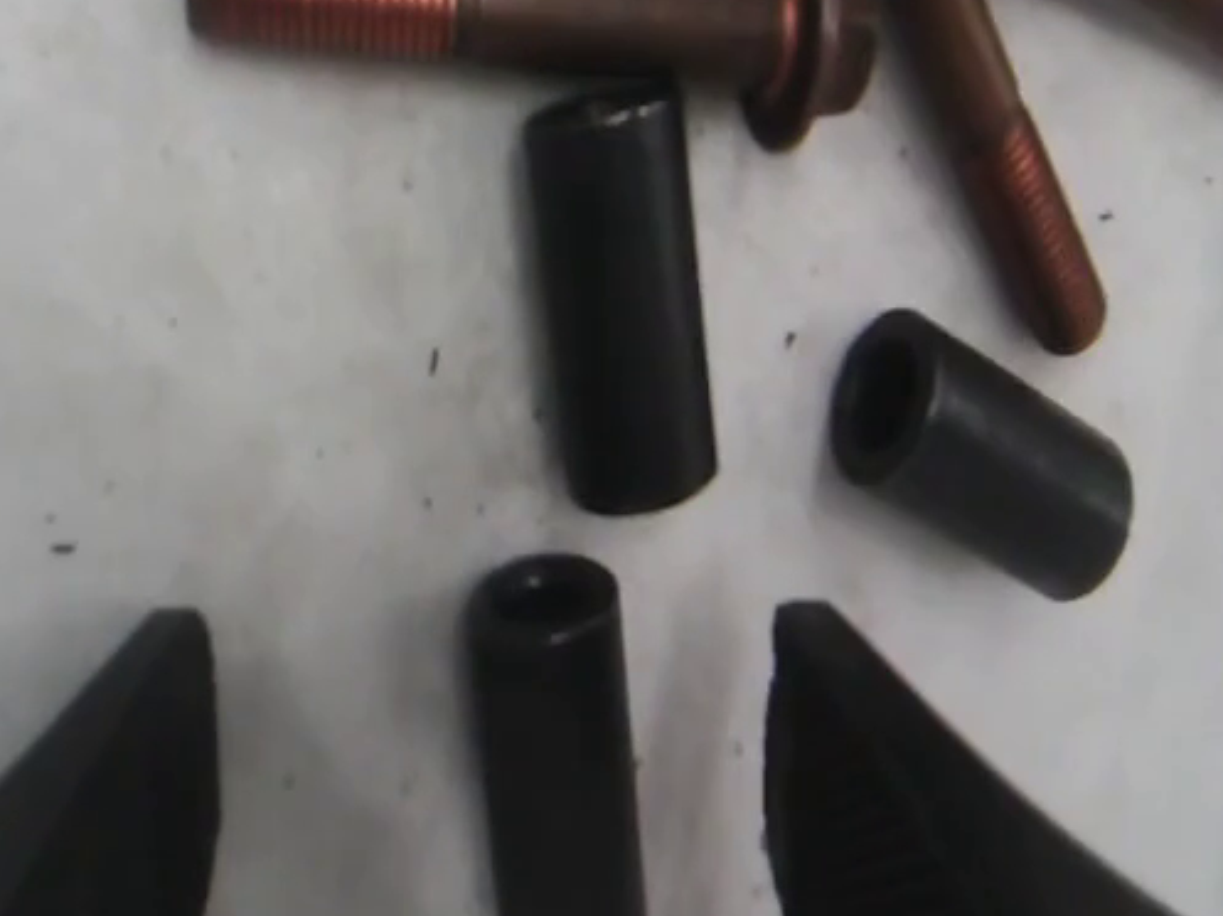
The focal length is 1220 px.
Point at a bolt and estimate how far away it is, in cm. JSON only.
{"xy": [778, 30], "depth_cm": 11.3}
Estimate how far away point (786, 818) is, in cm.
11.3
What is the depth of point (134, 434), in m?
0.11
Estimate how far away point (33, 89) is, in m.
0.10
